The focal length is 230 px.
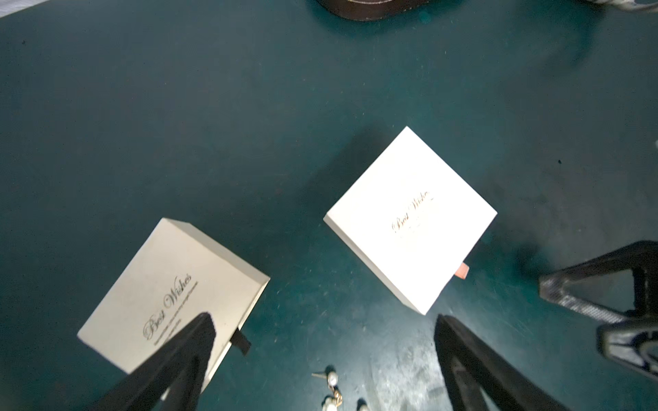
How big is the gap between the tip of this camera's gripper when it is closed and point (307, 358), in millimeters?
100

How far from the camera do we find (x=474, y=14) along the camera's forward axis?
24.8 cm

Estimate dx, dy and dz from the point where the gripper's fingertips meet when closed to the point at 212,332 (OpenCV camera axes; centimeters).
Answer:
(-4.7, 0.1, 0.0)

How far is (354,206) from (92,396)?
0.219m

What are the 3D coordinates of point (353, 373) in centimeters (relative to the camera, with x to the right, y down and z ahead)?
(2.1, 12.2, 17.3)

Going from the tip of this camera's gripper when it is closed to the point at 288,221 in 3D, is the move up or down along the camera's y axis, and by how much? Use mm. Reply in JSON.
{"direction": "up", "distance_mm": 35}

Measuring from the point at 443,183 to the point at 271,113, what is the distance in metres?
0.154

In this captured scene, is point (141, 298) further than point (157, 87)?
No

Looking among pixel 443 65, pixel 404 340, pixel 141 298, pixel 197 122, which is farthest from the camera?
pixel 443 65

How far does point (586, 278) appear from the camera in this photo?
0.168 m

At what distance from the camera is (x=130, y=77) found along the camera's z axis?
20.3cm

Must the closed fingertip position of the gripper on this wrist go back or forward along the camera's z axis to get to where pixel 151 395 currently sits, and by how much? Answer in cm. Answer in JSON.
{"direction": "back", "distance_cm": 3.3}

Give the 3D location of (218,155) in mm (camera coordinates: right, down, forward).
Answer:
(-92, -36, 197)

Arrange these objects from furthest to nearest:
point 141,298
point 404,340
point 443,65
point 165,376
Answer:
point 443,65 > point 404,340 > point 141,298 > point 165,376

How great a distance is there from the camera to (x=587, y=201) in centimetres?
21.6

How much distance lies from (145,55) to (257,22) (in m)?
0.105

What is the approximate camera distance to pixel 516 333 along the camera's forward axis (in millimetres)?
188

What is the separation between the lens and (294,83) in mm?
215

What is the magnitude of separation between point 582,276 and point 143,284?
301mm

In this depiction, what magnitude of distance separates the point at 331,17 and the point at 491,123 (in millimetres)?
187

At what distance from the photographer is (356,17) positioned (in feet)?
0.755

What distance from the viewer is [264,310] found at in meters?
0.177

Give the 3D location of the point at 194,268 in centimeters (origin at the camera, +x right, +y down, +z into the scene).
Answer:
(-8.3, 4.0, 14.6)

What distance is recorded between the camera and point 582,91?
0.240 metres

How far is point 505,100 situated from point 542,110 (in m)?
0.040

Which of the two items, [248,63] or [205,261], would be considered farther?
[248,63]
